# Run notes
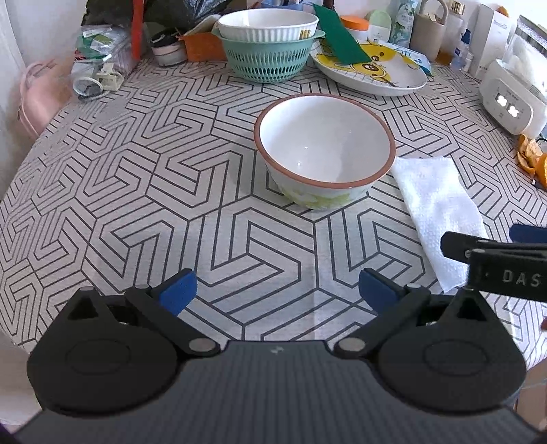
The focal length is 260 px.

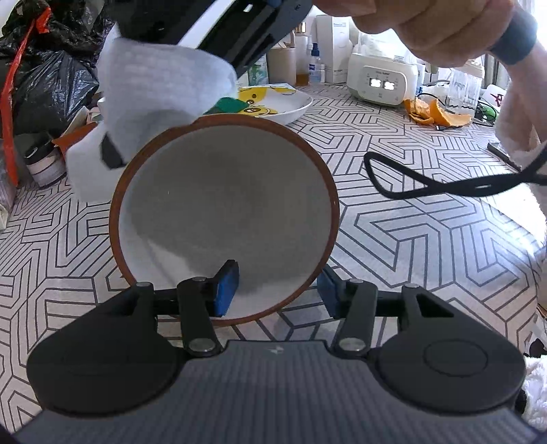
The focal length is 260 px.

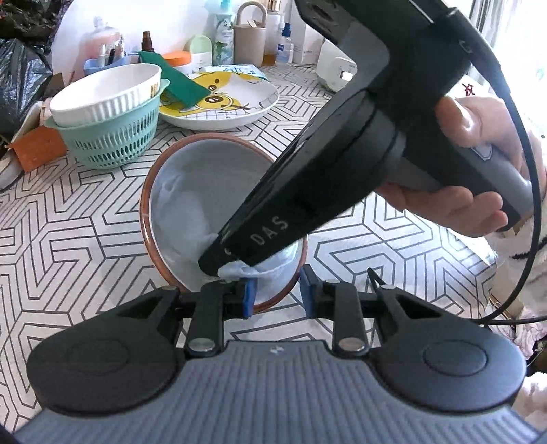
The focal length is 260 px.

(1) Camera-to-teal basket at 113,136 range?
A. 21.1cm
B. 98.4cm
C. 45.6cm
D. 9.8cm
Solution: A
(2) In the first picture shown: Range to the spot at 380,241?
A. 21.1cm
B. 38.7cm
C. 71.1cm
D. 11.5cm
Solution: A
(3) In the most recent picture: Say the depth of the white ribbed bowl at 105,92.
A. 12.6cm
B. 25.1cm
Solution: B
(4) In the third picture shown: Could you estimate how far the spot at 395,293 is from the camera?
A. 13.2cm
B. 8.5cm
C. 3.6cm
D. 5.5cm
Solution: B
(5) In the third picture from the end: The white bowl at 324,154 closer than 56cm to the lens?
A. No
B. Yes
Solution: B
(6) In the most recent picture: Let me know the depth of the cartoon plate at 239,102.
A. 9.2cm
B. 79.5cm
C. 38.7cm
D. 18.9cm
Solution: C
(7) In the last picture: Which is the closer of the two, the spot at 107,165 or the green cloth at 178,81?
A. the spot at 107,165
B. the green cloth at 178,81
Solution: A
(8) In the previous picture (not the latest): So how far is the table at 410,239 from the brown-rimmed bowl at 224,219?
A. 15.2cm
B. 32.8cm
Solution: A
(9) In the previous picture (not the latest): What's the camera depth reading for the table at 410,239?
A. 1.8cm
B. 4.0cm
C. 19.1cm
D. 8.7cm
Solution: C
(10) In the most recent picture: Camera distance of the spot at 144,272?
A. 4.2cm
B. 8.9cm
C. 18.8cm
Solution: C
